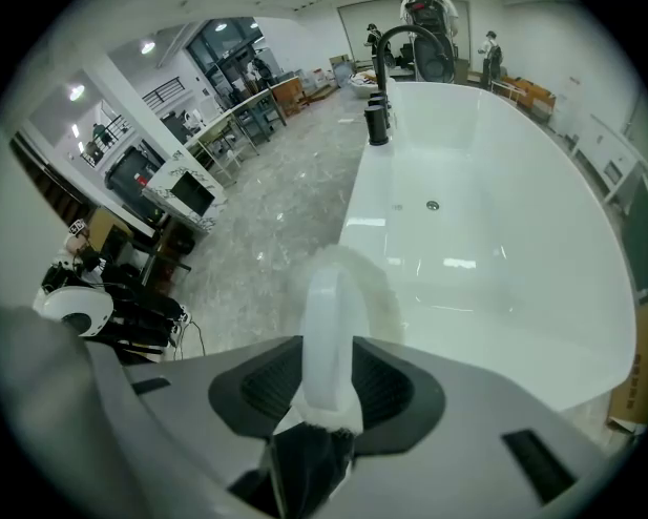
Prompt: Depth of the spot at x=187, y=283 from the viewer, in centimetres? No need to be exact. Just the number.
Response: 128

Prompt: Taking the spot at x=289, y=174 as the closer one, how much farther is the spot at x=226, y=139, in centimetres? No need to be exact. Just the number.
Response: 48

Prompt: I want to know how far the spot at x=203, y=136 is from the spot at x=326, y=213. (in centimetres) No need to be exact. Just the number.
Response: 185

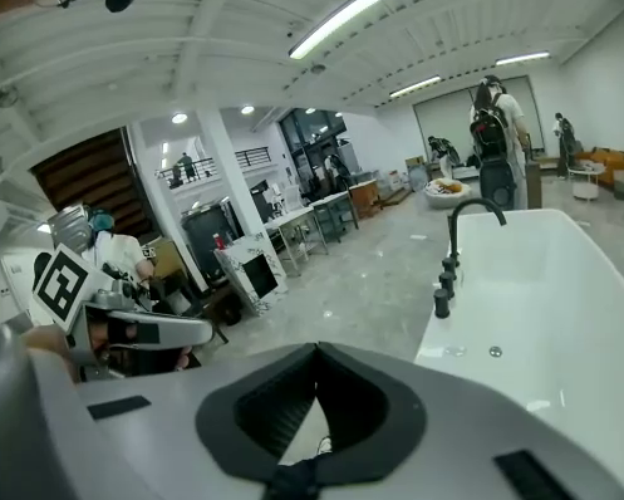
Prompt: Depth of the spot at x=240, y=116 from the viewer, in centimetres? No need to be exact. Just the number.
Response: 664

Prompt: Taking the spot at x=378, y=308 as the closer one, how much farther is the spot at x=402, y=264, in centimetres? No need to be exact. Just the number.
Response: 45

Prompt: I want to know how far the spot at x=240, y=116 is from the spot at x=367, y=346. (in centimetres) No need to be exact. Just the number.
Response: 889

